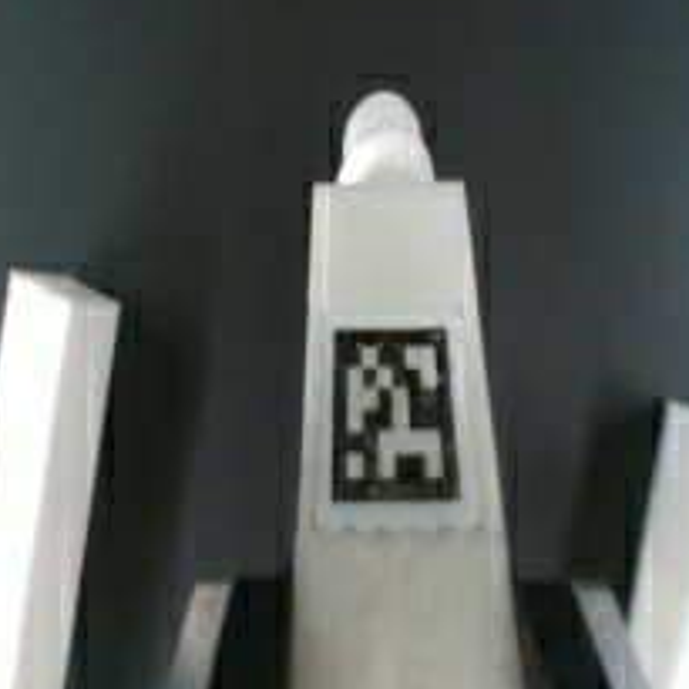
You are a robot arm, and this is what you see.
pixel (x=468, y=173) depth (from camera) = 18.5 centimetres
camera depth of pixel (x=55, y=505) = 17.7 centimetres
measured depth of pixel (x=206, y=109) = 19.4 centimetres
pixel (x=515, y=132) depth = 18.3 centimetres
pixel (x=146, y=626) depth estimate = 19.7 centimetres
depth to pixel (x=445, y=169) = 18.6 centimetres
est. distance pixel (x=206, y=109) to pixel (x=519, y=72) = 11.2 centimetres
